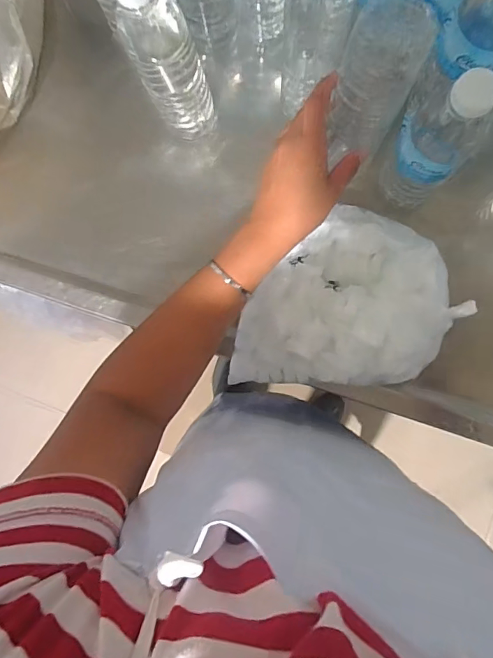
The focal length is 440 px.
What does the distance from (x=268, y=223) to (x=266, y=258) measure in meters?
0.031

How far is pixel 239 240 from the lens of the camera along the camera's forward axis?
39.9cm

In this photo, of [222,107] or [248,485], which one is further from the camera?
[222,107]

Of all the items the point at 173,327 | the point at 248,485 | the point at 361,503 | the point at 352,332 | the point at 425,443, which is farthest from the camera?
the point at 425,443

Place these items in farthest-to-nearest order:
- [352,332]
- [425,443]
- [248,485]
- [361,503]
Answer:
1. [425,443]
2. [352,332]
3. [361,503]
4. [248,485]

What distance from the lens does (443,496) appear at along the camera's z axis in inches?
47.34

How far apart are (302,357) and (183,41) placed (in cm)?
31.9

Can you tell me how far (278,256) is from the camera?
396 mm

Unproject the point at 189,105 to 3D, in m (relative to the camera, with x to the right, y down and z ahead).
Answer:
(-0.060, -0.236, 0.467)

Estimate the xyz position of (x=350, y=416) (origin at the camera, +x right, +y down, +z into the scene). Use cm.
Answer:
(31.8, 26.7, 135.3)

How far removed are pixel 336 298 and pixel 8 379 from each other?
1.377 m

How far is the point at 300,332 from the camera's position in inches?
17.74

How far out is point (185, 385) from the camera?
16.47 inches

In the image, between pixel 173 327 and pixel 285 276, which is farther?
pixel 285 276

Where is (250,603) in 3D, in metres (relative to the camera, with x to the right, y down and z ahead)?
(0.002, 0.118, 0.191)

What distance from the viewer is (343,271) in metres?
0.470

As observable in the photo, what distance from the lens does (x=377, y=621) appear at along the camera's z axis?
19.6cm

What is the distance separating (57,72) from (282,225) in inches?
14.76

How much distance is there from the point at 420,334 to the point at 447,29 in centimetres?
27.0

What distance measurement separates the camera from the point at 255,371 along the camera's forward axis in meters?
0.474

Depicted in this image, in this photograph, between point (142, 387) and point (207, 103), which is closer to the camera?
point (142, 387)

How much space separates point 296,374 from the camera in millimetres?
474
